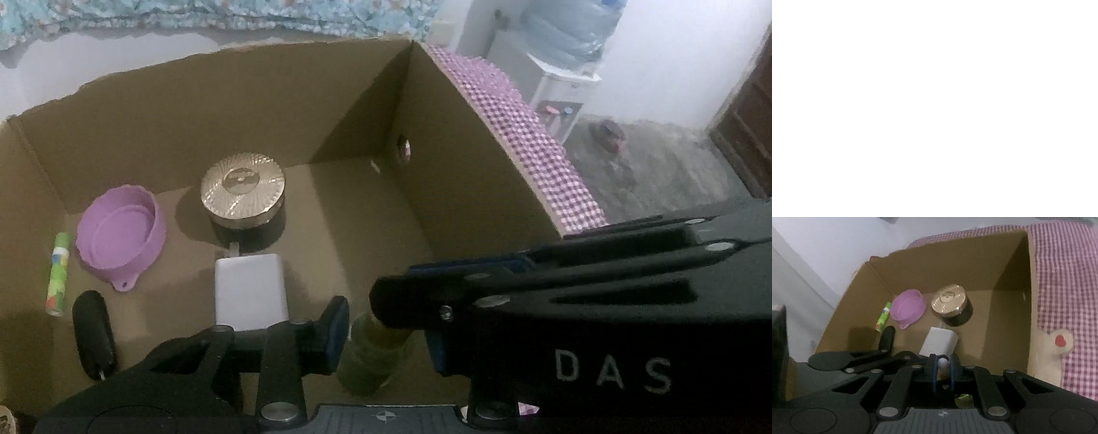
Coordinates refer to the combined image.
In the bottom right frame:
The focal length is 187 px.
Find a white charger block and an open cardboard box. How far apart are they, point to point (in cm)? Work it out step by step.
White charger block: at (939, 342), depth ≈ 25.6 cm
Open cardboard box: at (1010, 278), depth ≈ 26.8 cm
Difference in the image plane ≈ 14.1 cm
Depth difference = 26.8 - 25.6 = 1.2 cm
Straight-line distance = sqrt(difference in the image plane^2 + depth difference^2) = sqrt(14.1^2 + 1.2^2) = 14.2 cm
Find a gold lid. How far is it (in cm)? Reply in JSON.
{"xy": [950, 303], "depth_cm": 26.8}
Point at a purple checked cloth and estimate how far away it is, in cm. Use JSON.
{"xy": [1089, 298], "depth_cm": 21.6}
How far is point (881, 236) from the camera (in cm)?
99.6
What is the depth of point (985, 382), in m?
0.08
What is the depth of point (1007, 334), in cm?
24.9
